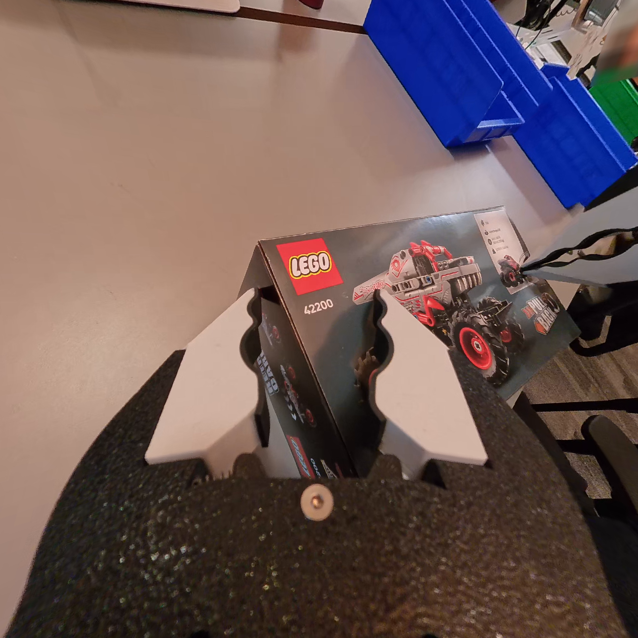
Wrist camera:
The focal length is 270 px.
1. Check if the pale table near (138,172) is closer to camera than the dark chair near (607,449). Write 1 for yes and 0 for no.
1
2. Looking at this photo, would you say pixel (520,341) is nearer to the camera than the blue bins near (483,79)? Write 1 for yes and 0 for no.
1
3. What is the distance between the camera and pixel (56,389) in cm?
15.4 cm
